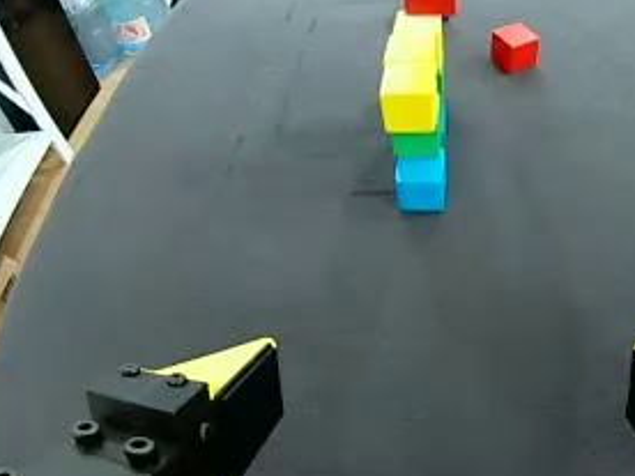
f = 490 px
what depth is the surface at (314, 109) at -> 15.9 inches
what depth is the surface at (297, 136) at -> 15.3 inches
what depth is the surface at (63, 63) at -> 67.6 inches
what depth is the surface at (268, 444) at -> 10.3 inches
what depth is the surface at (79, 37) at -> 72.5 inches
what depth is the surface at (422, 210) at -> 12.7 inches
